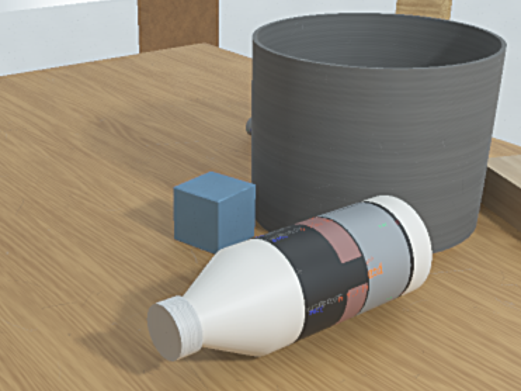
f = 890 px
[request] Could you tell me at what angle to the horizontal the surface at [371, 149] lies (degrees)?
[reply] 89
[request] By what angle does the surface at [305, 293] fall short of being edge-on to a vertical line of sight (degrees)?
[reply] 22
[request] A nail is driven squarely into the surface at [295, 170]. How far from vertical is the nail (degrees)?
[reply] 89
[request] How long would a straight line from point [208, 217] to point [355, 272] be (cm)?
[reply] 13.6
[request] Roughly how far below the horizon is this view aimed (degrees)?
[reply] 22
